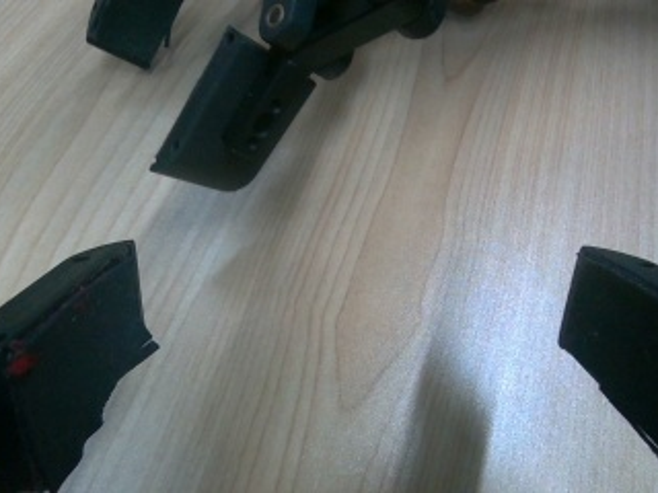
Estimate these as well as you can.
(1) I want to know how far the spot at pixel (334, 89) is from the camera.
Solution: Around 6.7 in.
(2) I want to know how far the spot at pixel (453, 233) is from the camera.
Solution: Around 5.6 in.
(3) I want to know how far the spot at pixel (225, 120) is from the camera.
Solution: Around 4.0 in.
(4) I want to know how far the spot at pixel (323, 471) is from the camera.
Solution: Around 4.4 in.
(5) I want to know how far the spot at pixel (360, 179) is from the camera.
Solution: Around 5.9 in.
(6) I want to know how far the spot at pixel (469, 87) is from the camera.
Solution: Around 6.8 in.
